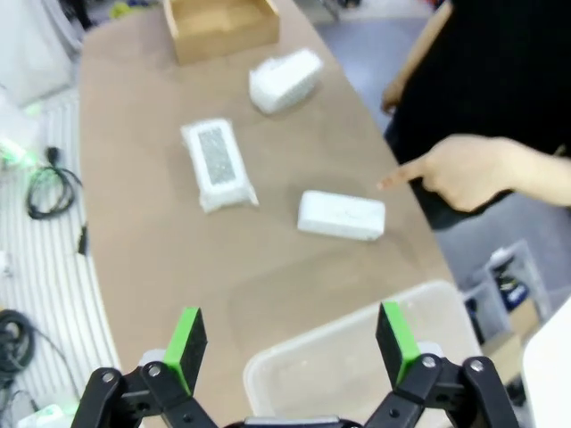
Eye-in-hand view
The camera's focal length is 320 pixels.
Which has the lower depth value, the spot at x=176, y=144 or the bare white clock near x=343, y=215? The bare white clock near x=343, y=215 is in front.
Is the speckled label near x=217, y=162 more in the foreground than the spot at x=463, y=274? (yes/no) yes
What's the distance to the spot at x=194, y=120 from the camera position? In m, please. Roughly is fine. Roughly 0.60 meters.
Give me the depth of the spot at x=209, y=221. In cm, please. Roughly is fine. About 54 centimeters.
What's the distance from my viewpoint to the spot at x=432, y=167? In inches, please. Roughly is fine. The depth is 14 inches.
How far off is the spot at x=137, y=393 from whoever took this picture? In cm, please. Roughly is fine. It's roughly 9 centimeters from the lens.
